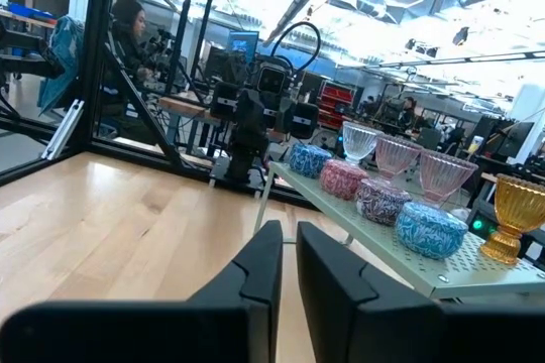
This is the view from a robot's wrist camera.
How much should the hand move in the plane perpendicular to the gripper's axis to point right at the rack at pixel (395, 251)? Measure in cm. Use signs: + is right and down.
[+11.5, +11.5]
Still short of the rack at pixel (395, 251) after the jaws advance 10 centimetres straight ahead?
Yes.
